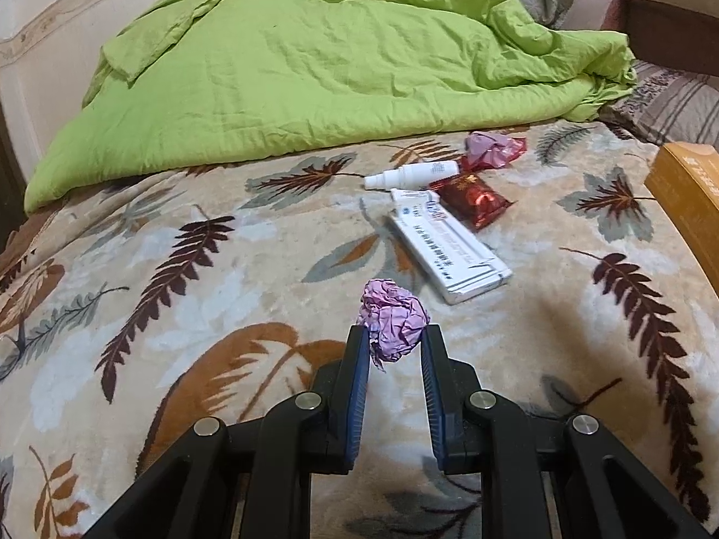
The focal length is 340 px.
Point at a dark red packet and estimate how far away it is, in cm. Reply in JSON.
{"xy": [472, 199], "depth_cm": 29.6}
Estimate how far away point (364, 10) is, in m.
0.540
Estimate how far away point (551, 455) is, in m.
0.062
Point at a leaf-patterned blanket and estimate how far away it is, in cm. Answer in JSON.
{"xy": [152, 305], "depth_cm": 21.8}
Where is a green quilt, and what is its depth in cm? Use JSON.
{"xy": [274, 53], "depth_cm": 47.2}
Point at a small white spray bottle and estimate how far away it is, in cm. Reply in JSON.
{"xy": [414, 176], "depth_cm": 33.6}
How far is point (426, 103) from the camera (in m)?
0.480
